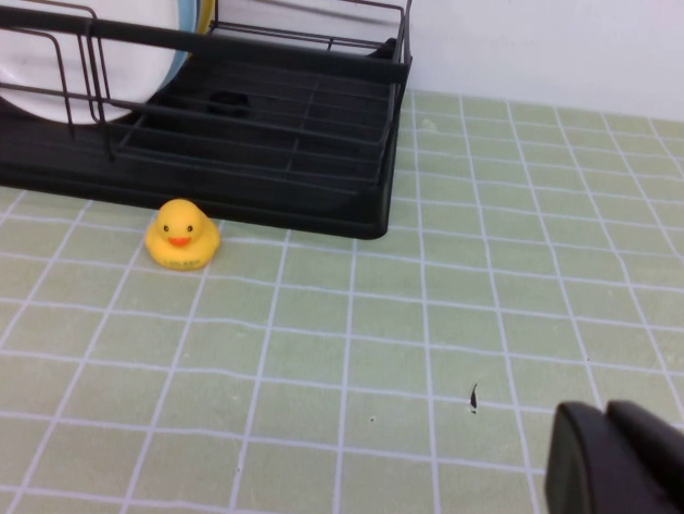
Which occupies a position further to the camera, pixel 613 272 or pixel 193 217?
pixel 613 272

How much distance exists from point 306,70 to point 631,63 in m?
0.423

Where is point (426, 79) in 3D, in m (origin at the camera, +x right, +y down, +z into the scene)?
(0.088, -0.185, 0.695)

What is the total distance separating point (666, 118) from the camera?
70.8 cm

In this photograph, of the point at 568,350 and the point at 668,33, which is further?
the point at 668,33

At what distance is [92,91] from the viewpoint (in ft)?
1.729

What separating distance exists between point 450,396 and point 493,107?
1.251 ft

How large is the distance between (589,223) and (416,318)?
199 millimetres

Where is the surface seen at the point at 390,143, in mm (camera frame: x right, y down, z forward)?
(38, -88, 514)

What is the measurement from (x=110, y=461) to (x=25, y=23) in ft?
0.866

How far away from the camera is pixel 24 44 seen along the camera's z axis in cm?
52.1

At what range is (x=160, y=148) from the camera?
50.9cm

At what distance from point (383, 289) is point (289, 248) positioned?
74 millimetres

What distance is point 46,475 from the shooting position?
0.320m

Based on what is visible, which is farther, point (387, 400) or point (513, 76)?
point (513, 76)

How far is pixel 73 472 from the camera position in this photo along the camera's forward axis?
0.323 metres

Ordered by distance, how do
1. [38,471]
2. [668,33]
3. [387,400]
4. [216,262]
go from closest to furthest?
[38,471]
[387,400]
[216,262]
[668,33]

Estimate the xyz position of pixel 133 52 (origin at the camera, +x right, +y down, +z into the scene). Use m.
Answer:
(-0.163, -0.160, 0.522)

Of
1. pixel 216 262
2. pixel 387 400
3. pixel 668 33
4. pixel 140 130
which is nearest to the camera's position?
pixel 387 400

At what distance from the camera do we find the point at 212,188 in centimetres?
47.1

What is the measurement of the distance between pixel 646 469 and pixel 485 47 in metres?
0.636

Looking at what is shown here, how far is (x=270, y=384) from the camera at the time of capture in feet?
1.240

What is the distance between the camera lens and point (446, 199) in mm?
542
